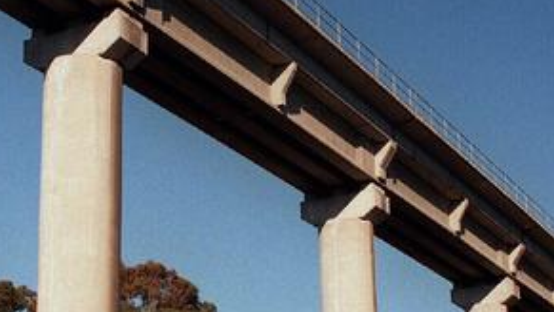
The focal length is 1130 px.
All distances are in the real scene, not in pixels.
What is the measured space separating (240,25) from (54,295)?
835 centimetres

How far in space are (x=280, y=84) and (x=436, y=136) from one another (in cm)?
817

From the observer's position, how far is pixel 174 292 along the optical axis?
6463 cm

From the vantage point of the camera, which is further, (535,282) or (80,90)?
(535,282)

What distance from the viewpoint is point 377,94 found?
30665mm

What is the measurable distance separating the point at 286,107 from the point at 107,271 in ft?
28.8

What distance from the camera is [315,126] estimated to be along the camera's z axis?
28.8m

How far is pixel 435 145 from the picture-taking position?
34.2 metres

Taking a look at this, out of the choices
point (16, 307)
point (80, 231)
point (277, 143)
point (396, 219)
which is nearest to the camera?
point (80, 231)

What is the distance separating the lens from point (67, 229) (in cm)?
1960

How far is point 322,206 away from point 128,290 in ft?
113

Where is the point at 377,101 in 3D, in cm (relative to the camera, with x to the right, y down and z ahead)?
(276, -148, 3119)

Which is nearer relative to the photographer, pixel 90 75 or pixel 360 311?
pixel 90 75

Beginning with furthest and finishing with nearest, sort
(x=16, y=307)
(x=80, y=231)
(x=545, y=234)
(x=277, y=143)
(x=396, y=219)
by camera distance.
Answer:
(x=16, y=307), (x=545, y=234), (x=396, y=219), (x=277, y=143), (x=80, y=231)

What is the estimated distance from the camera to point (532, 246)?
42718 mm

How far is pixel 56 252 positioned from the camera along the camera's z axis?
64.0ft

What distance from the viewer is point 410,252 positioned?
124 ft

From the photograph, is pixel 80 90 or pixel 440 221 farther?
pixel 440 221

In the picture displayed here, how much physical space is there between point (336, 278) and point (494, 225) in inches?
405

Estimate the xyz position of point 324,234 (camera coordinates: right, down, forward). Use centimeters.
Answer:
(131, 218, 3125)

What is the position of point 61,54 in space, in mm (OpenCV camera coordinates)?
(-4089, -1933, 21585)

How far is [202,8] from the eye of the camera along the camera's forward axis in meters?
24.4

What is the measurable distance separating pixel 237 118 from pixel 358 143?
5069mm
